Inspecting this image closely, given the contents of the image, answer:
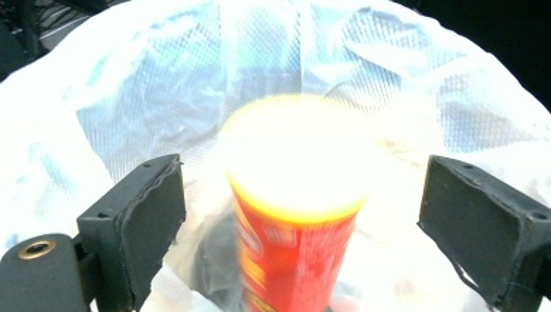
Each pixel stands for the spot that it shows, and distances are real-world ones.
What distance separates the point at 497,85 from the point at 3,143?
9.11 inches

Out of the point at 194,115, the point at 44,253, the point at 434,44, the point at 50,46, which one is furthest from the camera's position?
the point at 50,46

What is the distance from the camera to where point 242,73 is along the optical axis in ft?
0.745

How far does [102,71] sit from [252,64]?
10.3 cm

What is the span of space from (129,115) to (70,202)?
85 millimetres

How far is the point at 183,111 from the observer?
0.217 m

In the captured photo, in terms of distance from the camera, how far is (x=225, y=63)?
0.214 metres

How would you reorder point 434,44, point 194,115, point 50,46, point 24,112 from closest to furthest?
1. point 24,112
2. point 434,44
3. point 194,115
4. point 50,46

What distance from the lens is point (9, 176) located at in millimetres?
111

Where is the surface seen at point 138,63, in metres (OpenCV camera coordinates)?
(-0.075, -0.051, 0.169)

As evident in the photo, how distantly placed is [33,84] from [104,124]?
34 millimetres

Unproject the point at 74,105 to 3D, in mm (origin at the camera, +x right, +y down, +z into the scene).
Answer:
(-90, -23, 138)

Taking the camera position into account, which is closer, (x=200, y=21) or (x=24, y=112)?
(x=24, y=112)

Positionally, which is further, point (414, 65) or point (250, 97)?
point (250, 97)

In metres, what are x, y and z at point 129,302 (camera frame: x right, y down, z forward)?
(-0.033, 0.033, 0.070)

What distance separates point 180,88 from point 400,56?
145 millimetres

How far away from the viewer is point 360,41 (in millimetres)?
203

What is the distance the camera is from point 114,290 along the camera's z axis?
0.069 metres

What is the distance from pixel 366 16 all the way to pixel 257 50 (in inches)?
2.97

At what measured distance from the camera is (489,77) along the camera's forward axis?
0.166 meters

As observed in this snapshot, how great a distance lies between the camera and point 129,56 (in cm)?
16.3

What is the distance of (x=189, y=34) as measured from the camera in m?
0.187

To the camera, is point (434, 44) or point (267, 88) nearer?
point (434, 44)
